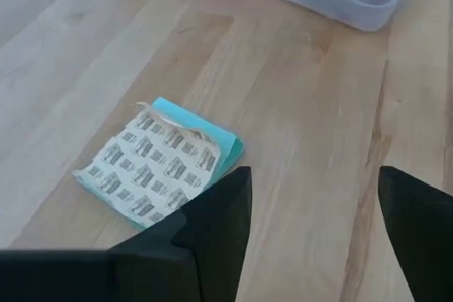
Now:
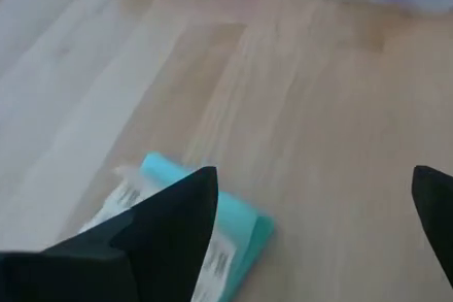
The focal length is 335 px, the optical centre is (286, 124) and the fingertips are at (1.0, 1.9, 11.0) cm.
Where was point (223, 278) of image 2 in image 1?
[211, 172]
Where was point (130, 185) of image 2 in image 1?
[146, 115]
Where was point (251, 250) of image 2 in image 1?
[230, 158]
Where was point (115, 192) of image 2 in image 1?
[134, 120]
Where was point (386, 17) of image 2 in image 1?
[334, 28]
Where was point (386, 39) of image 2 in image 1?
[331, 44]
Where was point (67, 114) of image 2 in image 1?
[86, 66]
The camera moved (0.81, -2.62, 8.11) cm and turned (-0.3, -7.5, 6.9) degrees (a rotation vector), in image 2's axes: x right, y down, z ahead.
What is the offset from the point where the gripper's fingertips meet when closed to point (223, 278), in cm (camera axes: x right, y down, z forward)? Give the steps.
In image 1: (211, 172)
Lens distortion: small
Corrected for the turn = (211, 172) rotated by (0.3, 7.5, -6.9) degrees = (262, 175)
Disparity in y = 175 - 278 = -103 px
Pixels from centre = 175 - 124 = 51 px
Depth = (focal length * move down - pixels from centre * move ahead) / disparity = (335 * (-2.62) - 51 * 8.11) / (-103) = (-877.7 - 413.61) / (-103) = -1291.31 / (-103) = 12.5 cm
Right of the camera = (x - centre x) * depth / focal length = (223 - 286) * 12.5 / 335 = -2.4 cm
Down from the camera = (y - centre y) * depth / focal length = (278 - 124) * 12.5 / 335 = 5.7 cm
From the fingertips = (right, down, depth) - fingertips = (-2.4, 5.7, 12.5) - (1.0, 1.9, 11.0) = (-3.4, 3.8, 1.5) cm
Between the fingers? no
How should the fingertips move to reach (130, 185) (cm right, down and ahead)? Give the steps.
In image 1: (146, 115)
Lens distortion: small
Corrected for the turn = (146, 115) rotated by (0.3, 7.5, -6.9) degrees = (195, 127)
Disparity in x = 195 - 130 = 65 px
Pixels from centre = 195 - 286 = -91 px
Depth = (focal length * move right - pixels from centre * move ahead) / disparity = (335 * 0.81 - (-91) * 8.11) / 65 = (271.35 - (-738.01)) / 65 = 1009.36 / 65 = 15.5 cm
Right of the camera = (x - centre x) * depth / focal length = (130 - 286) * 15.5 / 335 = -7.2 cm
Down from the camera = (y - centre y) * depth / focal length = (185 - 124) * 15.5 / 335 = 2.8 cm
From the fingertips = (right, down, depth) - fingertips = (-7.2, 2.8, 15.5) - (1.0, 1.9, 11.0) = (-8.2, 0.9, 4.5) cm
Between the fingers? no
